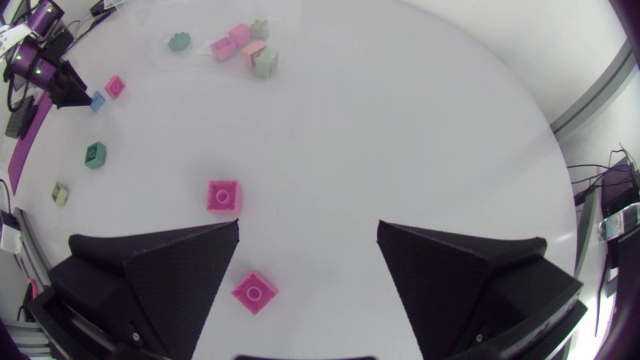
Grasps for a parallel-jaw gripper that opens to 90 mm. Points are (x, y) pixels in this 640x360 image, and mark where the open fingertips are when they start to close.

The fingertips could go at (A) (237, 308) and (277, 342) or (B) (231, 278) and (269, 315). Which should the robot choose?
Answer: B

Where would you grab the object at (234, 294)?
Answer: [[237, 272], [277, 309]]

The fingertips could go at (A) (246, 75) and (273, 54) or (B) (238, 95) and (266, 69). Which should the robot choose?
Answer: A

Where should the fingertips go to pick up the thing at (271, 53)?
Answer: [[241, 60], [281, 68]]

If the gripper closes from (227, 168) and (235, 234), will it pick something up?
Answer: Yes

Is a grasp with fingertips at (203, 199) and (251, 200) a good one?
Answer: Yes

